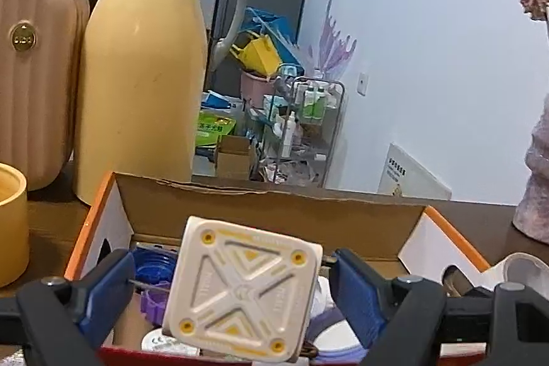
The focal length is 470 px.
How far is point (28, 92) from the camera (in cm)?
43.7
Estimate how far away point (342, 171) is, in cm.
200.3
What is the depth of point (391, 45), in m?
1.668
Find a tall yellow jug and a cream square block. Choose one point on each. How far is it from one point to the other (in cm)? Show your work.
Tall yellow jug: at (141, 75), depth ≈ 45.3 cm
Cream square block: at (245, 293), depth ≈ 12.7 cm
Difference across the image ≈ 14.2 cm
Depth difference = 45.3 - 12.7 = 32.6 cm
Distance = sqrt(difference across the image^2 + depth difference^2) = sqrt(14.2^2 + 32.6^2) = 35.6 cm
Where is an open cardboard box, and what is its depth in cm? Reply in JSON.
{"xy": [267, 211], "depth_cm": 44.5}
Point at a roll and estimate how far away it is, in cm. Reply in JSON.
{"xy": [532, 271], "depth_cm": 18.0}
